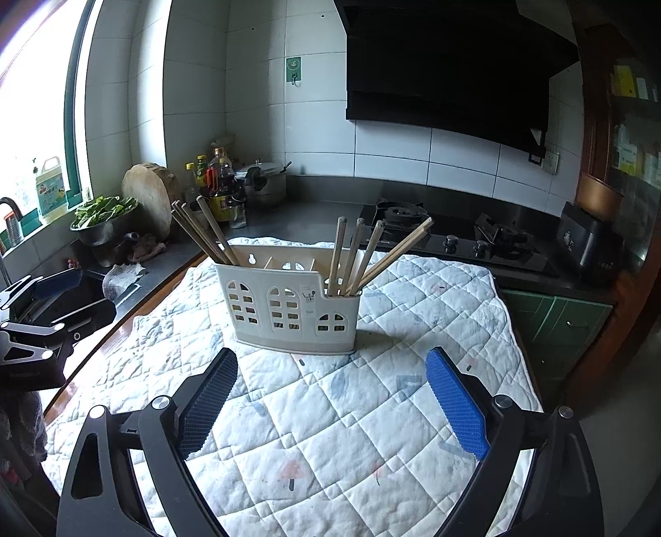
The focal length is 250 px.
pixel (254, 91) to the holder at (291, 304) depth separation (inches):
23.8
nearer to lens (pixel (521, 231) / pixel (548, 291)):
pixel (548, 291)
distance camera to pixel (426, 205) (inches):
41.0
closest to lens, pixel (262, 374) or pixel (190, 132):
pixel (262, 374)
pixel (346, 69) depth (inches):
29.7
dist pixel (346, 69) to the holder at (291, 304) (inches):
38.8
